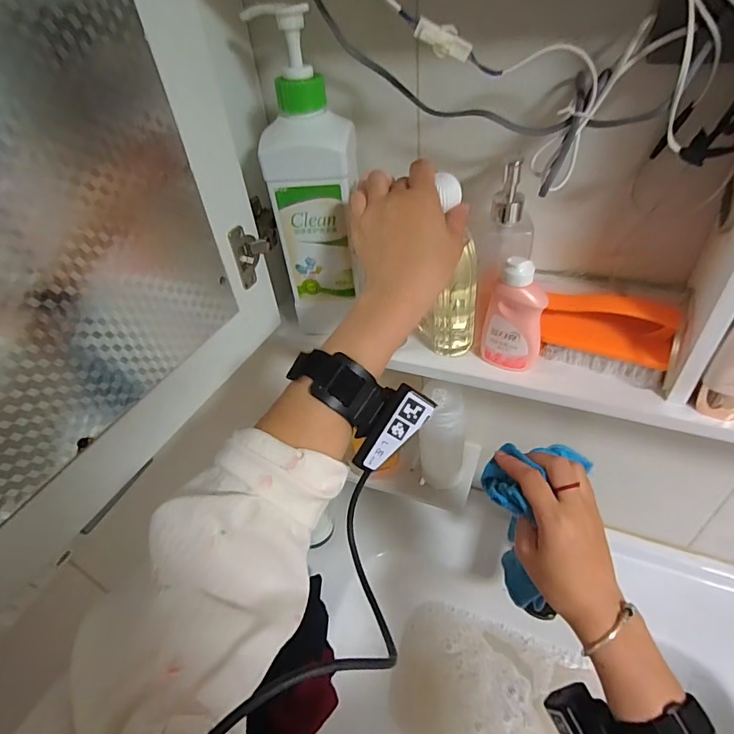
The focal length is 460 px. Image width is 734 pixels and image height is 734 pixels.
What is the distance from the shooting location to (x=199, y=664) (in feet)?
0.744

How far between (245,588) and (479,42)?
0.448 metres

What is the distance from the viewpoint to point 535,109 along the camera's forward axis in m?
0.389

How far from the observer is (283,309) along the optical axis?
54.2 centimetres

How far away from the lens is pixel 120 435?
37.1 cm

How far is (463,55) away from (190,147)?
8.48 inches

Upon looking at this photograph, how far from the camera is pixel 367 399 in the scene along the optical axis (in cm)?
33.3

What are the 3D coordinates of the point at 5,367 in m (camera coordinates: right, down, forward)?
(-0.221, 0.000, 0.286)

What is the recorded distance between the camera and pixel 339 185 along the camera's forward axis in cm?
40.4

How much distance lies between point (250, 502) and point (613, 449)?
58.1 cm

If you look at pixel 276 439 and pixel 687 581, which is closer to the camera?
pixel 276 439

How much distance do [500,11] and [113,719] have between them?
1.664 feet

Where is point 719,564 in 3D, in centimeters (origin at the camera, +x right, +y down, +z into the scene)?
(50.3, 28.2, 64.6)

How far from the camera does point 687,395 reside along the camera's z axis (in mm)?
394

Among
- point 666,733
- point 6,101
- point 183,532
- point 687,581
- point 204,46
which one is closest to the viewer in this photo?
point 183,532

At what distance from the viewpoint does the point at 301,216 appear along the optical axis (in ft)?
1.401

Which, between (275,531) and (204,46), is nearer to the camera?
(275,531)

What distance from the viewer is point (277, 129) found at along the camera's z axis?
15.40 inches

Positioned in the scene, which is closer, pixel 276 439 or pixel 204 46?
pixel 276 439

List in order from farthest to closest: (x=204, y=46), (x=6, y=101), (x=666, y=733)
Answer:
(x=6, y=101), (x=204, y=46), (x=666, y=733)

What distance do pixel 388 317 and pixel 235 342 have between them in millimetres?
198

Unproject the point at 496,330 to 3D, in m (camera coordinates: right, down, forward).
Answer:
(0.121, -0.034, 0.431)

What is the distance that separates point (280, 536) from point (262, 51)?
445 millimetres
